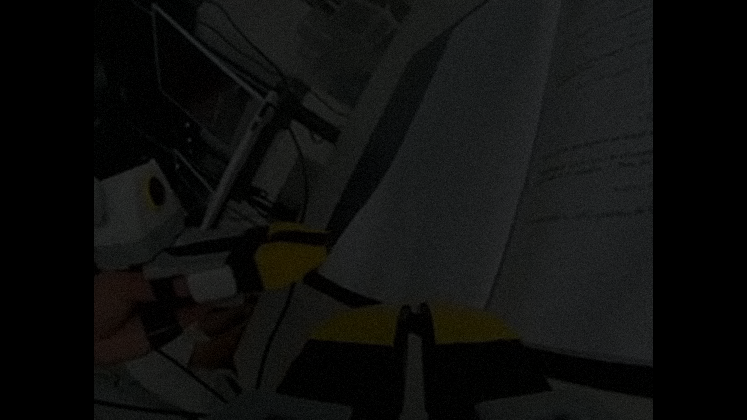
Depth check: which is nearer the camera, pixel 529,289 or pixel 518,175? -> Pixel 529,289 is closer.
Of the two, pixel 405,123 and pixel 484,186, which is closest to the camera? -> Pixel 484,186 is closer to the camera.
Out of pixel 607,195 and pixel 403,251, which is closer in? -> Closer: pixel 607,195
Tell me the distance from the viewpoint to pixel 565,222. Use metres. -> 0.121 m, roughly.
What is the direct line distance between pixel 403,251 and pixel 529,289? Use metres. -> Best guess: 0.111 m.
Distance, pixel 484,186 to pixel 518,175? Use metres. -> My estimate is 0.024 m.
